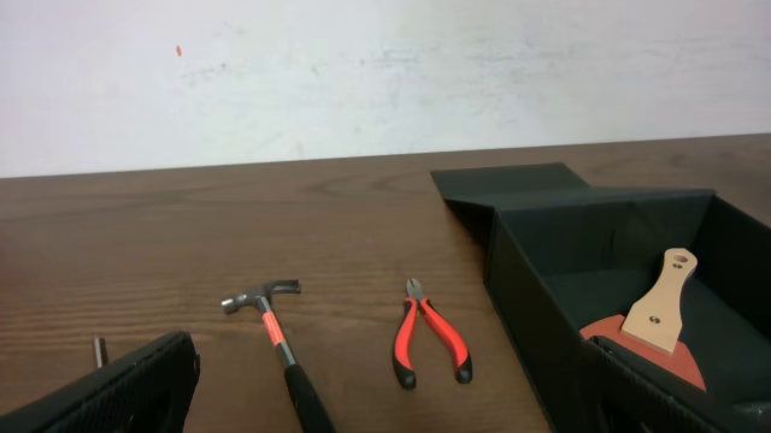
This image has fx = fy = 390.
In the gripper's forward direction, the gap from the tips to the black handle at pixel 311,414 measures 9.7 centimetres.
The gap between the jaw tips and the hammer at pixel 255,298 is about 27.3 centimetres.
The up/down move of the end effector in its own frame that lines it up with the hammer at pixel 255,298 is 14.1 centimetres down.
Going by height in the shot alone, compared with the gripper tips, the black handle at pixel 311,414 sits lower.
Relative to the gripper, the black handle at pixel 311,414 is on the left.
